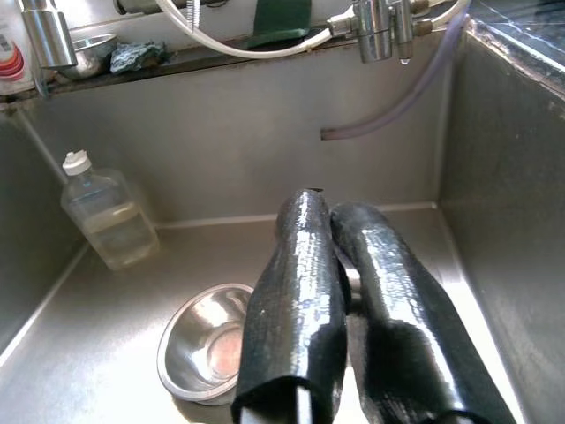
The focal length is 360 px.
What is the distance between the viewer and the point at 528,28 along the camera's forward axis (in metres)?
0.264

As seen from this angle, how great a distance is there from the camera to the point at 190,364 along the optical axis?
1.198 feet

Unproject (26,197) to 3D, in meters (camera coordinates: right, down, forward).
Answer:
(-0.329, -0.013, 0.445)

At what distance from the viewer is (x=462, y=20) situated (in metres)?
0.326

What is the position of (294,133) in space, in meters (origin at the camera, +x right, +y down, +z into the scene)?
(0.013, -0.091, 0.433)

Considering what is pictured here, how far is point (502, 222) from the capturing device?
0.894 feet

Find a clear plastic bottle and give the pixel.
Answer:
(103, 215)

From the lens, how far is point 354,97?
0.398 m

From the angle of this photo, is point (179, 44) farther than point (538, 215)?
Yes

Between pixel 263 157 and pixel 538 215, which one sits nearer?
pixel 538 215

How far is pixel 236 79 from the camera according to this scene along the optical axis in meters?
0.396

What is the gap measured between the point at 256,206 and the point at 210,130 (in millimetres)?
129

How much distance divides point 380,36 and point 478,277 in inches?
9.38

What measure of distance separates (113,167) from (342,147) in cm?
31.4

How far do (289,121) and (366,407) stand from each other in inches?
15.26

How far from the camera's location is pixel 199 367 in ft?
1.191

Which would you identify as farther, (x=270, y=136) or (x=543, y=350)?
(x=270, y=136)

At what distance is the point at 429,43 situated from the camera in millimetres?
350
